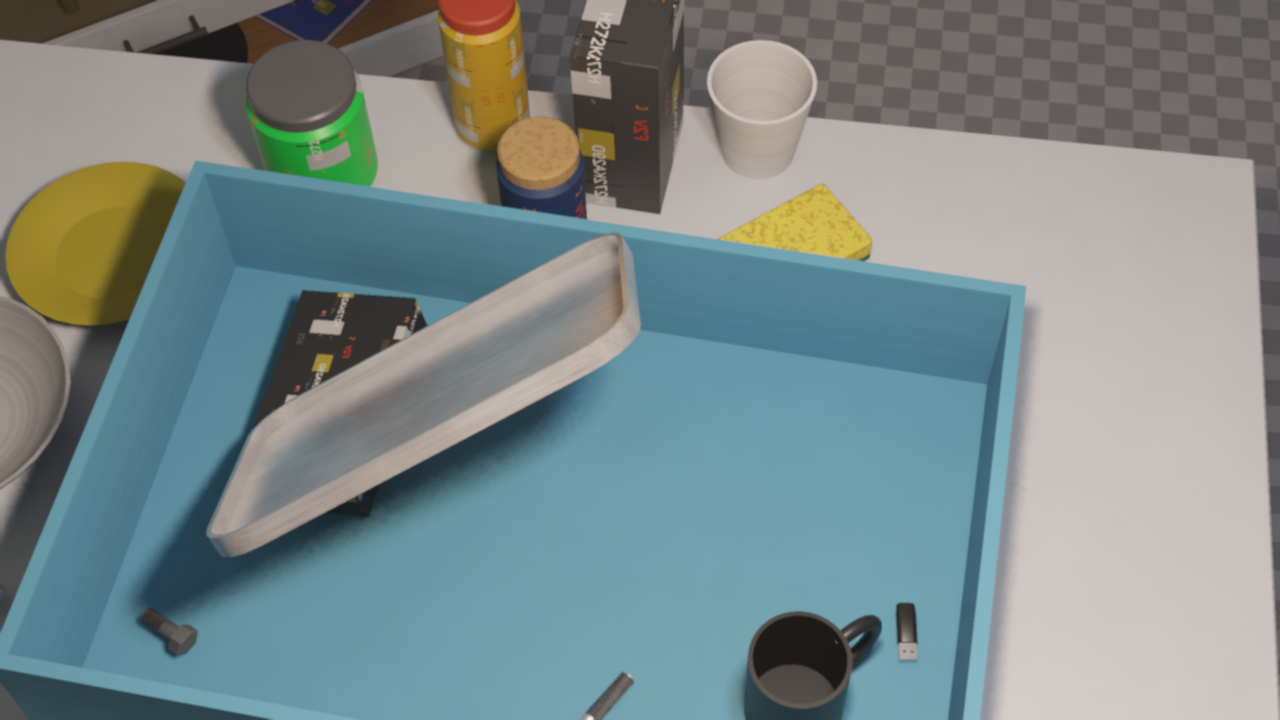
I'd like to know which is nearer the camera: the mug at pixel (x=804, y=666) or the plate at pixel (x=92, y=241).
The mug
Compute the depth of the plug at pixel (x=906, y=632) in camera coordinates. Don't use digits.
One hundred twenty-six centimetres
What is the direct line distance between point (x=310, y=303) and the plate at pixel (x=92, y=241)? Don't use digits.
Twenty-one centimetres
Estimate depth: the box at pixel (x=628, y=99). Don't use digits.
One hundred thirty-six centimetres
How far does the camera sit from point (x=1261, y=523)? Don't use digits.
One hundred thirty-two centimetres
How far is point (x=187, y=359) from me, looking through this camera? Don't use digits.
One hundred thirty-seven centimetres
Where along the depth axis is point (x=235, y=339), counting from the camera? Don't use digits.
One hundred forty-one centimetres
